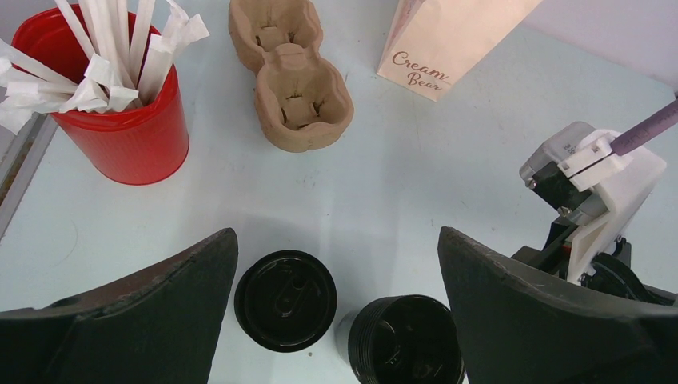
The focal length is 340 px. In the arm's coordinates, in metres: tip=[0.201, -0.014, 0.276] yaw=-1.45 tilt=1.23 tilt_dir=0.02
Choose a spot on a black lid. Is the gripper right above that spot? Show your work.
Black lid: pixel (285, 292)
Going straight down, the gripper lands at: (279, 277)
Error right in the image ≈ 0.007 m
Error up in the image ≈ -0.014 m
Image right, in the arm's axes = (cos(yaw), sin(yaw)) = (cos(-1.45), sin(-1.45)) = (0.121, -0.993)
Image up, in the arm's axes = (-sin(yaw), cos(yaw)) = (0.993, 0.121)
Move = error right × image right + error up × image up = 0.007 × (0.121, -0.993) + (-0.014) × (0.993, 0.121) = (-0.013, -0.009) m
New position = tip + move = (0.201, -0.014) + (-0.013, -0.009) = (0.188, -0.023) m
Distance to move = √((-0.013)² + (-0.009)²) = 0.016 m
Lined up (within 0.02 m)? 0.016 < 0.02, so yes
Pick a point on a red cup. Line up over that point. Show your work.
Red cup: pixel (133, 142)
Going straight down, the gripper lands at: (279, 277)
Error right in the image ≈ -0.136 m
Error up in the image ≈ 0.106 m
Image right, in the arm's axes = (cos(yaw), sin(yaw)) = (cos(-1.45), sin(-1.45)) = (0.121, -0.993)
Image up, in the arm's axes = (-sin(yaw), cos(yaw)) = (0.993, 0.121)
Move = error right × image right + error up × image up = -0.136 × (0.121, -0.993) + 0.106 × (0.993, 0.121) = (0.089, 0.148) m
New position = tip + move = (0.201, -0.014) + (0.089, 0.148) = (0.290, 0.134) m
Distance to move = √(0.089² + 0.148²) = 0.173 m
Lined up already (within 0.02 m)? 0.173 ≥ 0.02, so no
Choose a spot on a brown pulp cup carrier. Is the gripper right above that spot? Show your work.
Brown pulp cup carrier: pixel (302, 100)
Going straight down, the gripper lands at: (279, 277)
Error right in the image ≈ 0.022 m
Error up in the image ≈ 0.227 m
Image right, in the arm's axes = (cos(yaw), sin(yaw)) = (cos(-1.45), sin(-1.45)) = (0.121, -0.993)
Image up, in the arm's axes = (-sin(yaw), cos(yaw)) = (0.993, 0.121)
Move = error right × image right + error up × image up = 0.022 × (0.121, -0.993) + 0.227 × (0.993, 0.121) = (0.228, 0.006) m
New position = tip + move = (0.201, -0.014) + (0.228, 0.006) = (0.429, -0.008) m
Distance to move = √(0.228² + 0.006²) = 0.228 m
Lined up (within 0.02 m)? 0.228 ≥ 0.02, so no
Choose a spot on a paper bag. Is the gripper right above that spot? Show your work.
Paper bag: pixel (445, 31)
Going straight down, the gripper lands at: (279, 277)
Error right in the image ≈ 0.191 m
Error up in the image ≈ 0.312 m
Image right, in the arm's axes = (cos(yaw), sin(yaw)) = (cos(-1.45), sin(-1.45)) = (0.121, -0.993)
Image up, in the arm's axes = (-sin(yaw), cos(yaw)) = (0.993, 0.121)
Move = error right × image right + error up × image up = 0.191 × (0.121, -0.993) + 0.312 × (0.993, 0.121) = (0.333, -0.152) m
New position = tip + move = (0.201, -0.014) + (0.333, -0.152) = (0.534, -0.166) m
Distance to move = √(0.333² + (-0.152)²) = 0.366 m
Lined up (within 0.02 m)? 0.366 ≥ 0.02, so no
